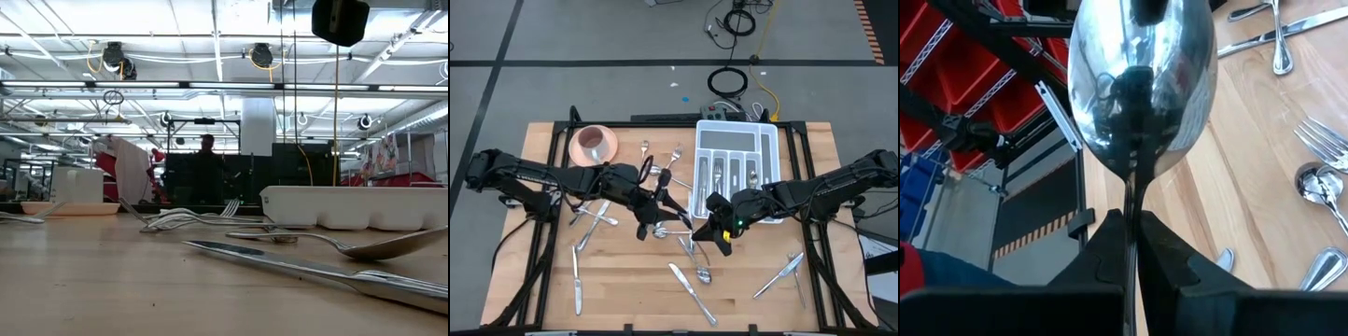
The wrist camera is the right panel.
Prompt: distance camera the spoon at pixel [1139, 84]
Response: about 78 mm

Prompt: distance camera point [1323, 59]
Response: about 360 mm

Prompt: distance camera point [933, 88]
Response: about 1643 mm

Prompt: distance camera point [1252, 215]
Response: about 328 mm

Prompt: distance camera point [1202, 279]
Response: about 62 mm

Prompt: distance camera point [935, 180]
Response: about 3147 mm

